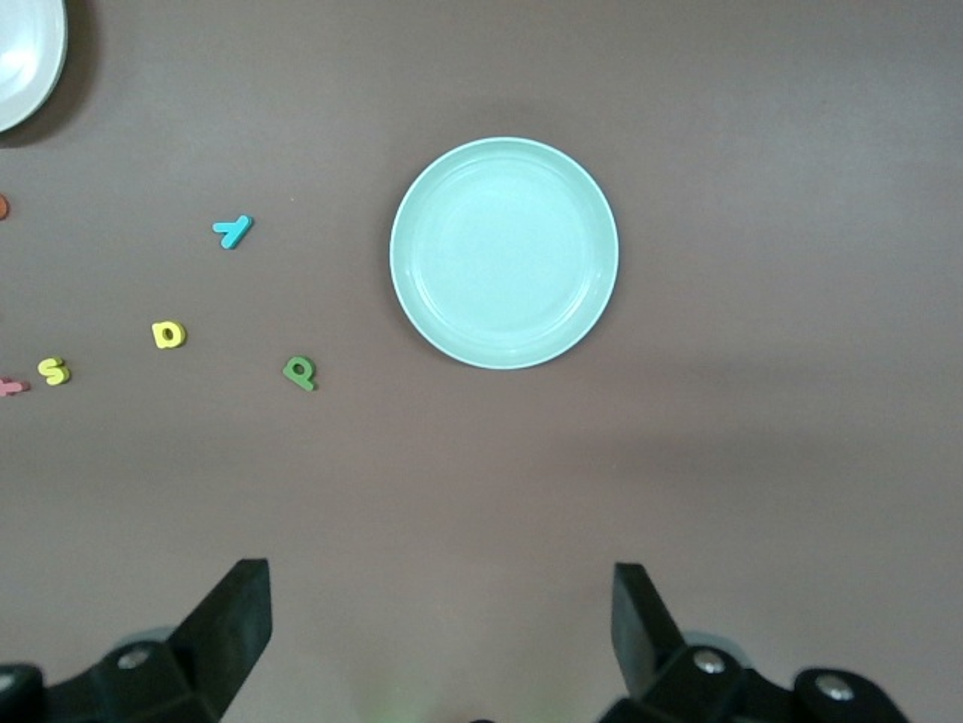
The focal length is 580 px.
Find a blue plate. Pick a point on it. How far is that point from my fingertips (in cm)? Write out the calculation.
Where the fingertips would meet: pixel (446, 576), depth ~ 16.4 cm
Blue plate: pixel (503, 234), depth ~ 52.2 cm
Ahead = object depth - fingertip depth = 52.2 - 16.4 = 35.8 cm
Right of the fingertips ~ 2.7 cm
Down from the fingertips ~ -17.6 cm
Total distance = sqrt(ahead**2 + right**2 + down**2) = sqrt(35.8**2 + 2.7**2 + (-17.6)**2) = 40.0 cm
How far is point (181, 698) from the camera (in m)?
0.09
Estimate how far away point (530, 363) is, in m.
0.53
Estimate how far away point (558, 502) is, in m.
0.59
